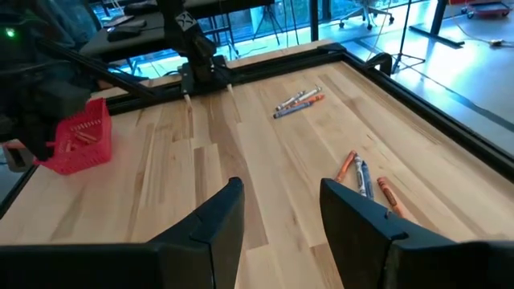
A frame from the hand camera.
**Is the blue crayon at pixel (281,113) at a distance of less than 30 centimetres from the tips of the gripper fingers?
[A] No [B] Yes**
A

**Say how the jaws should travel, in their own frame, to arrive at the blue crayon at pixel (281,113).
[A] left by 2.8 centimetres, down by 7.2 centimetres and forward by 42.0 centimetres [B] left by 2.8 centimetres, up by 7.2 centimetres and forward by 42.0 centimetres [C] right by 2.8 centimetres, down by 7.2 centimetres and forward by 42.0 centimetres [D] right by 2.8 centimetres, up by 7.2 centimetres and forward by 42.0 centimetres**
C

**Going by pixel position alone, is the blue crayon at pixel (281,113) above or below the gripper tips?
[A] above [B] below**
A

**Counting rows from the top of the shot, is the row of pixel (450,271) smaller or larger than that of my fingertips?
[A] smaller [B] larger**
B

